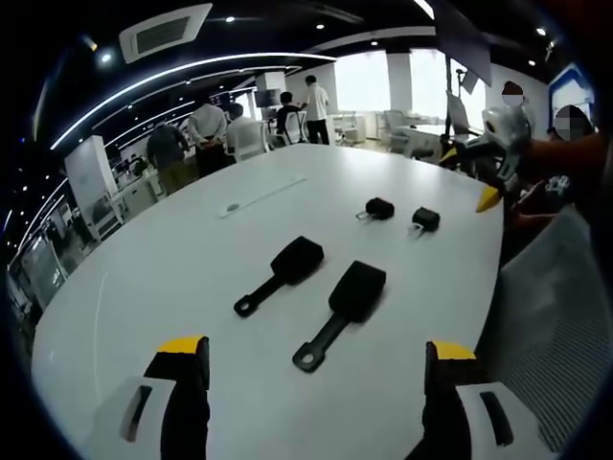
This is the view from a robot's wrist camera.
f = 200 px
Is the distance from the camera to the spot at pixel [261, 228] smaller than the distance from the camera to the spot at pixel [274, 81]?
yes

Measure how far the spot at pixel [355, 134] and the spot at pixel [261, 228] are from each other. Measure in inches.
175.4

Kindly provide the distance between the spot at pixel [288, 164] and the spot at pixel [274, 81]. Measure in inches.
208.6

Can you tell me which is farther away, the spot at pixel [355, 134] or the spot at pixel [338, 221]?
spot at pixel [355, 134]

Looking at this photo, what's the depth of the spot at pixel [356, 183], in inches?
21.6

